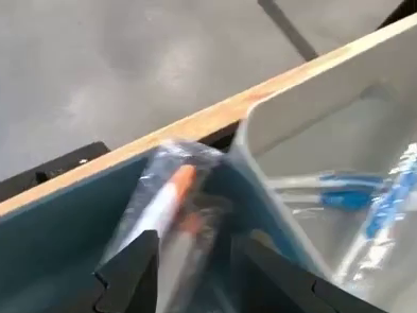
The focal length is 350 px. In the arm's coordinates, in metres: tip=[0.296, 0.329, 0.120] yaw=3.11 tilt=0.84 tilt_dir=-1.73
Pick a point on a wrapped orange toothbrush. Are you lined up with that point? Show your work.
Wrapped orange toothbrush: at (168, 217)
Going straight down, the gripper lands at: (172, 286)
Offset right in the image ≈ -0.005 m
Offset up in the image ≈ 0.024 m
Image right, in the arm's axes = (cos(yaw), sin(yaw)) = (cos(3.11), sin(3.11)) = (-1.000, 0.032)
Image up, in the arm's axes = (-sin(yaw), cos(yaw)) = (-0.032, -1.000)
Move = offset right × image right + offset up × image up = -0.005 × (-1.000, 0.032) + 0.024 × (-0.032, -1.000) = (0.004, -0.024) m
Goal = tip + move = (0.296, 0.329) + (0.004, -0.024) = (0.300, 0.305) m
Distance to move = √(0.004² + (-0.024)²) = 0.024 m
Lined up (within 0.02 m)? 0.024 ≥ 0.02, so no
